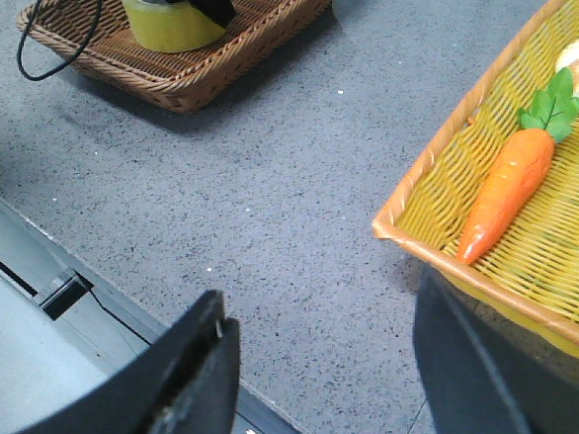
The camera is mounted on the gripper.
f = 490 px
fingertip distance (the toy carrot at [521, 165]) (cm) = 30
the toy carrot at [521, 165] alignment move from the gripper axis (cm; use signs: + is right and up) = 15, -4
